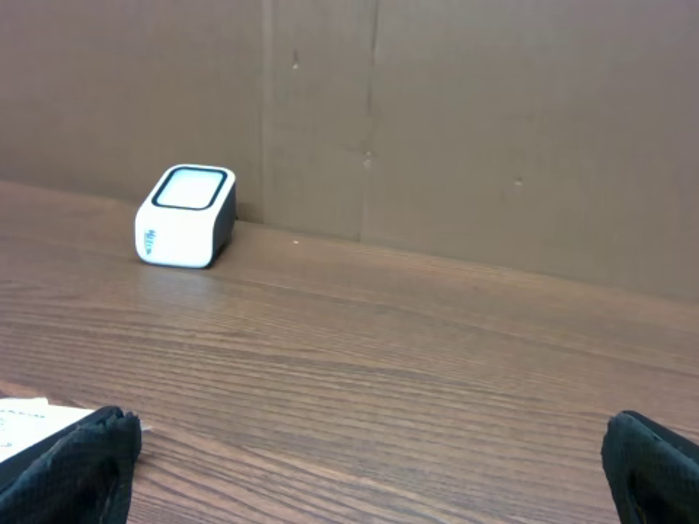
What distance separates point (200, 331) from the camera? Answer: ~0.450 m
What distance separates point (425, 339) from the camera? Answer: ~0.458 m
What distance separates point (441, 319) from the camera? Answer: ~0.494 m
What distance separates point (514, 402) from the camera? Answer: ~0.383 m
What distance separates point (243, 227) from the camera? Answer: ~0.692 m
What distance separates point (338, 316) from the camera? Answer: ~0.488 m
